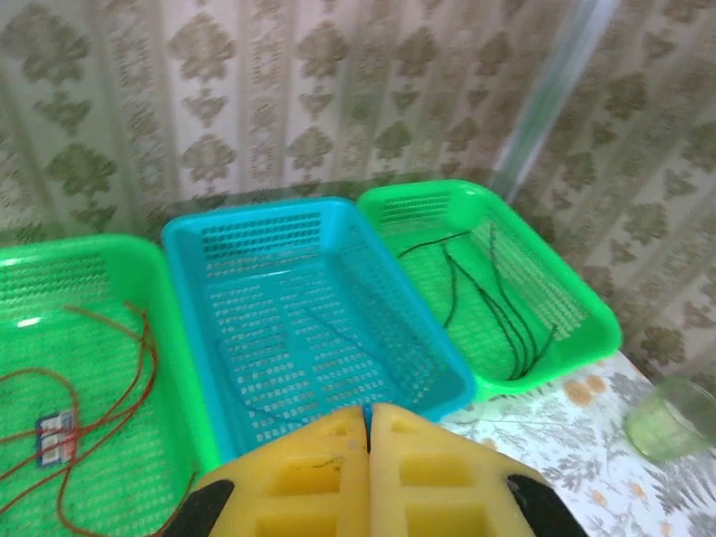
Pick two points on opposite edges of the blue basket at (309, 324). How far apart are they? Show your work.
Actual size ≈ 26.2 cm
Opposite edges: (191, 341), (419, 296)
Apparent size = √((419 - 191)² + (341 - 296)²) = 232 px
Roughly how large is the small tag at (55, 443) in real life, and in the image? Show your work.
Actual size ≈ 5.0 cm
Opposite edges: (54, 414), (56, 464)
Apparent size = √((56 - 54)² + (464 - 414)²) = 50 px
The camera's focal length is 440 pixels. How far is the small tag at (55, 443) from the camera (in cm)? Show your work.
Distance = focal length × actual size / apparent size = 440 × 5.0 / 50 = 44.0 cm
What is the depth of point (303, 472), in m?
0.07
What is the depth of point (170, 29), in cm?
43.6
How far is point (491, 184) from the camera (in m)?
0.88
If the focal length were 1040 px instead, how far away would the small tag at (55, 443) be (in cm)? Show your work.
Distance = focal length × actual size / apparent size = 1040 × 5.0 / 50 = 104.0 cm
